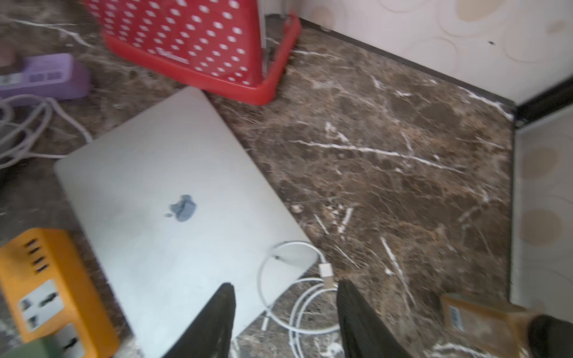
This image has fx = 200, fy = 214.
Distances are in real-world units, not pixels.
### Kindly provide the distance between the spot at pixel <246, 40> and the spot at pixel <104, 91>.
25.7 cm

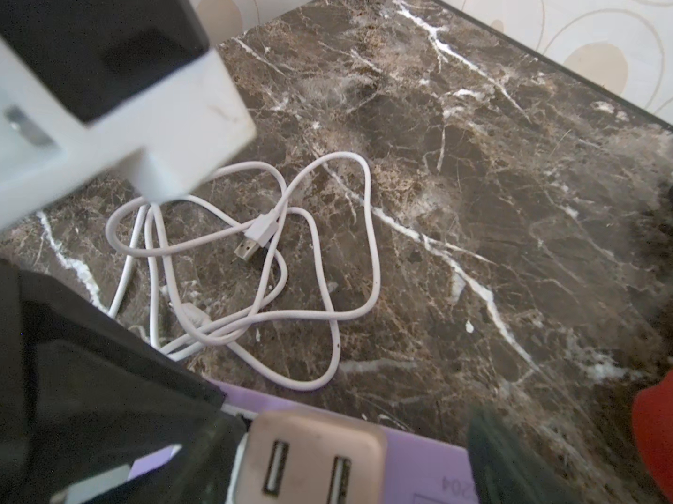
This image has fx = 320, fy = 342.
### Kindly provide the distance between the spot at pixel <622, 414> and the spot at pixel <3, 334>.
23.1 cm

